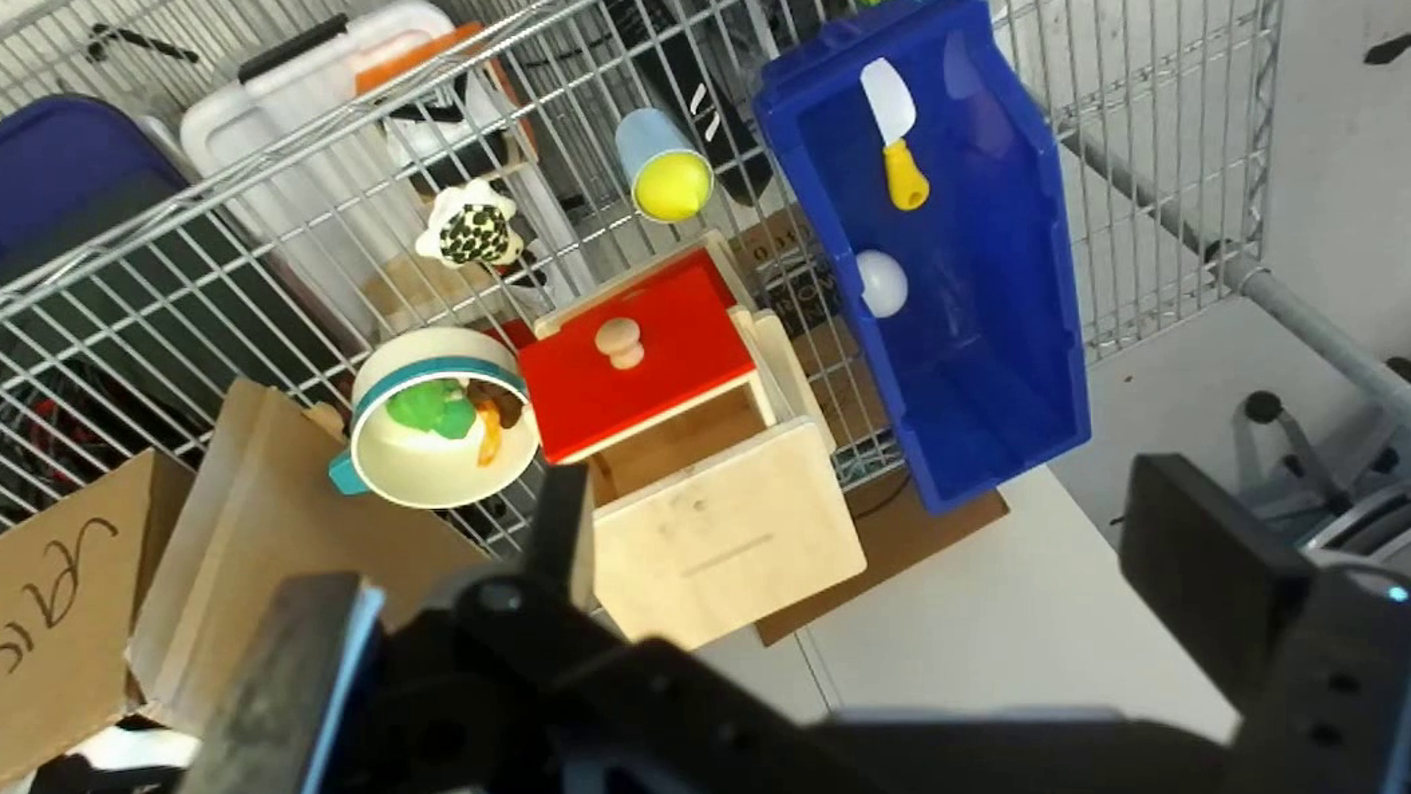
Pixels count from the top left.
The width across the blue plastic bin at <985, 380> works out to 13.4 cm.
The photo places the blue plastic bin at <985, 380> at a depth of 76.5 cm.
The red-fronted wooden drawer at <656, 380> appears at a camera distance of 49.3 cm.
